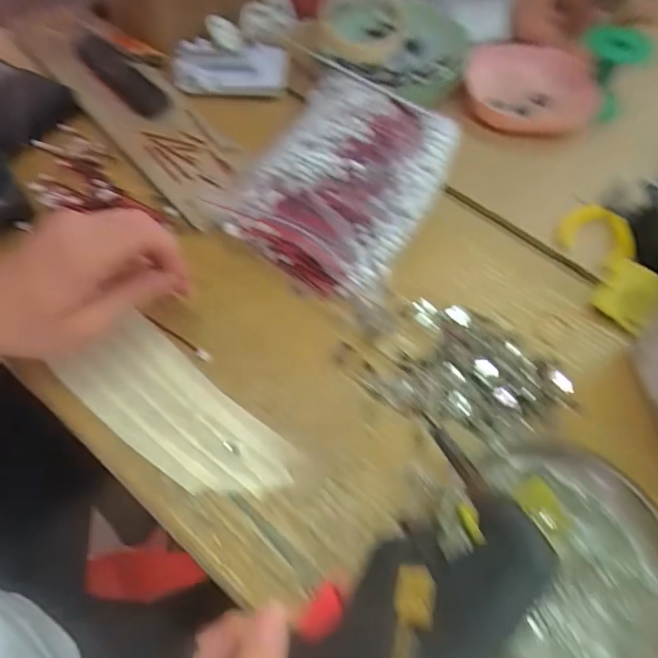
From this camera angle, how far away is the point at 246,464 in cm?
31.2

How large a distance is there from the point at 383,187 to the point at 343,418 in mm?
189

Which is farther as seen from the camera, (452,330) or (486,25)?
(486,25)

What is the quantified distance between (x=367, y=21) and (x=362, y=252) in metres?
0.371

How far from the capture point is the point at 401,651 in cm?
18.2

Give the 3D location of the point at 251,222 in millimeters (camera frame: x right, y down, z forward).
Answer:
(-62, -85, 386)

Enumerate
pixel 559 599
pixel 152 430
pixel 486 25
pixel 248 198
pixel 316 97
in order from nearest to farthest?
pixel 559 599, pixel 152 430, pixel 248 198, pixel 316 97, pixel 486 25

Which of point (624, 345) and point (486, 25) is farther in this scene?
point (486, 25)

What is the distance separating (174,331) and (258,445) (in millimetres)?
107

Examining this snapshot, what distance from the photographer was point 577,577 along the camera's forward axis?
0.285 m

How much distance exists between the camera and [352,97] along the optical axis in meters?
0.443

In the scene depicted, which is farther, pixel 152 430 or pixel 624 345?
pixel 624 345

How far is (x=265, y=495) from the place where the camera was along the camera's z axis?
0.303 meters

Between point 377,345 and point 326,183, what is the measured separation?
14.2 cm

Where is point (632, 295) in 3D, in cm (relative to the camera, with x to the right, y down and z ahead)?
(24.4, -2.7, 38.7)

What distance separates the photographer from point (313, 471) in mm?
315

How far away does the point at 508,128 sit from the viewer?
20.33 inches

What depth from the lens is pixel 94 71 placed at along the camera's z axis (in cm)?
48.7

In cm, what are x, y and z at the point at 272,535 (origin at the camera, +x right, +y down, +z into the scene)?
(-3.4, 12.5, 29.3)

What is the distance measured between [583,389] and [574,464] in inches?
2.99

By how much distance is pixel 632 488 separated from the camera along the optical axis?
30.2 cm

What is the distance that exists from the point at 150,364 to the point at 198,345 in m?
0.036

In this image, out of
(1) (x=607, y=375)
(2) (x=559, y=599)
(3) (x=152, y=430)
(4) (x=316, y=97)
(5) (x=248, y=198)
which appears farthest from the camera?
(4) (x=316, y=97)
